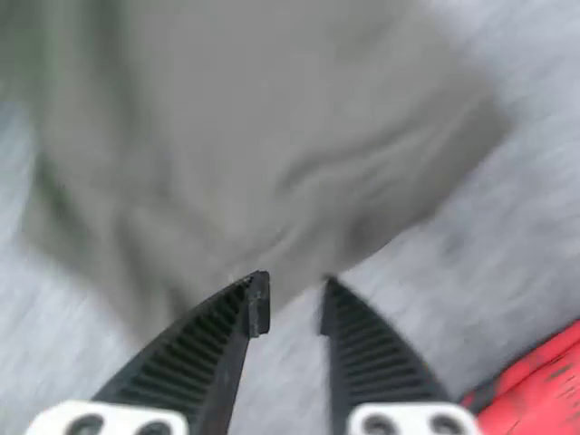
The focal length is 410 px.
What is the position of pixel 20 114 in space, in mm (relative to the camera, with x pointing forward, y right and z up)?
(184, -125, 47)

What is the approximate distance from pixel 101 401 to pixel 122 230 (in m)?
0.134

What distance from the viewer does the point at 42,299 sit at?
0.200 m

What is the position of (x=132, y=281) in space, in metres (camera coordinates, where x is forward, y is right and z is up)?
(0.203, -0.082, -0.031)

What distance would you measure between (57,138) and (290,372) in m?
0.163

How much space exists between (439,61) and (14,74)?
194 mm

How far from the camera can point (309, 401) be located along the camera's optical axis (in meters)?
0.225

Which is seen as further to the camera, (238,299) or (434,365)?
(434,365)

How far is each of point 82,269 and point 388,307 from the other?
0.513 ft

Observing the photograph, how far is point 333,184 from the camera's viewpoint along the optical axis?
0.672 ft

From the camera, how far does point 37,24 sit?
0.580ft

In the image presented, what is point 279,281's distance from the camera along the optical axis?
0.694ft

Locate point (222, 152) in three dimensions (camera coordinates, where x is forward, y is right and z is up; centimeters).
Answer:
(19.6, -3.7, 3.1)

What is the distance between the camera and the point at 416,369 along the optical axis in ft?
0.290

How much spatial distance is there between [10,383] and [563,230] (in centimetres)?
30.0

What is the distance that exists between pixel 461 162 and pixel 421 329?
9.2cm

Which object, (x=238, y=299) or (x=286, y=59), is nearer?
(x=238, y=299)

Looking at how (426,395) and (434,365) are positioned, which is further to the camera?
(434,365)

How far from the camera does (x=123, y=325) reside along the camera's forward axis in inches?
8.13

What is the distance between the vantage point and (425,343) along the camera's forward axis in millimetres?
227

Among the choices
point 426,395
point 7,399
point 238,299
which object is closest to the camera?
point 426,395

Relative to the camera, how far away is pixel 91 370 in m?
0.209

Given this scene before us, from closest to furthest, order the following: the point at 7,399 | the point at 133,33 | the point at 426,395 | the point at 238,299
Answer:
the point at 426,395
the point at 238,299
the point at 133,33
the point at 7,399
